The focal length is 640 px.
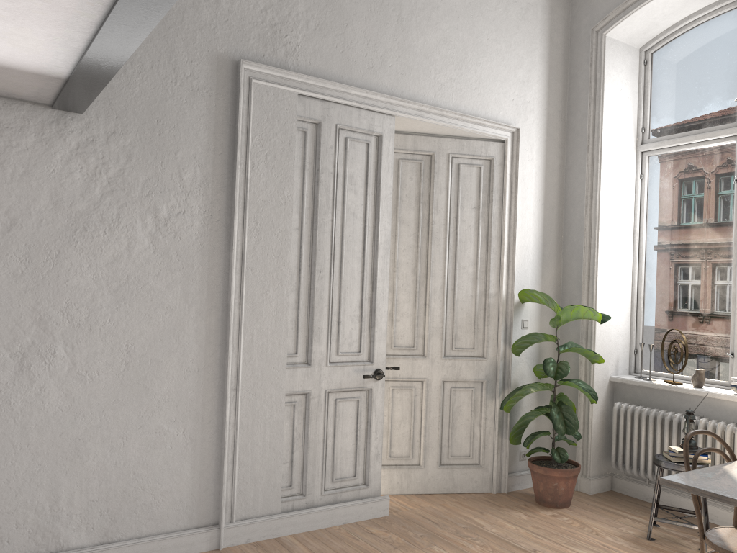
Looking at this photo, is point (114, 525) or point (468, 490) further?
point (468, 490)

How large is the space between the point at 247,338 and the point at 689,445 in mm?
3001

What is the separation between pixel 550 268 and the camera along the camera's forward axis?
5413 millimetres

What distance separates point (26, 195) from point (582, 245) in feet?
13.4

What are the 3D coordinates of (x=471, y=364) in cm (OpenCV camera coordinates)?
(82, 65, 506)

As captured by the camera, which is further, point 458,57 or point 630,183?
point 630,183

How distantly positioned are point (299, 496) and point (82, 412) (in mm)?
1481

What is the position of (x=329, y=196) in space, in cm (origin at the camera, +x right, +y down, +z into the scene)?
(-26, -57, 425)

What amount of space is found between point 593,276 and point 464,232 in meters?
1.13

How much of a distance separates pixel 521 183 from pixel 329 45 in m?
1.95

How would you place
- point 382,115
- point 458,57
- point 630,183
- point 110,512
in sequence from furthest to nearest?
point 630,183, point 458,57, point 382,115, point 110,512

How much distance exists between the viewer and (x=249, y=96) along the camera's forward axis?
390cm

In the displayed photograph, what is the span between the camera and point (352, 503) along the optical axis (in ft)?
14.2

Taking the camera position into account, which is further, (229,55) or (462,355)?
(462,355)

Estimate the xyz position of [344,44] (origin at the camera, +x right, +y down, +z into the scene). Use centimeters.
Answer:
(-16, -159, 427)

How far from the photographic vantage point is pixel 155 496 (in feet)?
11.9

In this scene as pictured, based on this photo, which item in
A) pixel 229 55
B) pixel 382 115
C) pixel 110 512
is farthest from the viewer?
pixel 382 115

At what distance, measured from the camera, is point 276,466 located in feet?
13.2

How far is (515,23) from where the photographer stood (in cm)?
516

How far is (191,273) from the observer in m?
3.72

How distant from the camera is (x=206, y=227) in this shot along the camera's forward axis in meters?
3.77

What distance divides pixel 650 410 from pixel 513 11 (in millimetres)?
3326

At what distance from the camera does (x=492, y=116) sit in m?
5.03
